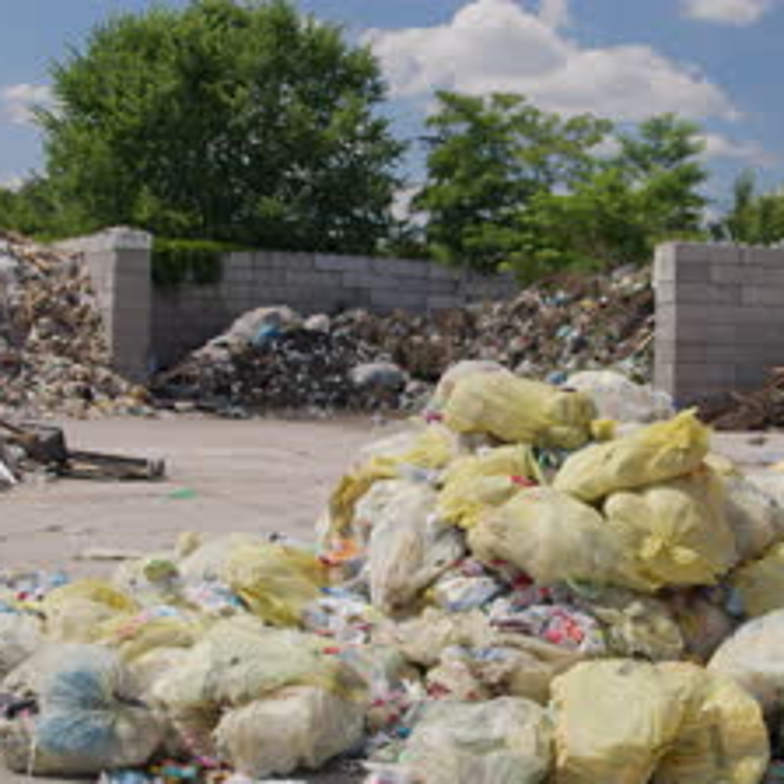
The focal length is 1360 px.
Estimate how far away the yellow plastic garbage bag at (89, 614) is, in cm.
456.6
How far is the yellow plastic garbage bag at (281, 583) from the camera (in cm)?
480.1
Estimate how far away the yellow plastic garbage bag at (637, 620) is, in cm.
415.6
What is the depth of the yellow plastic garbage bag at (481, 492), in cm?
459.8
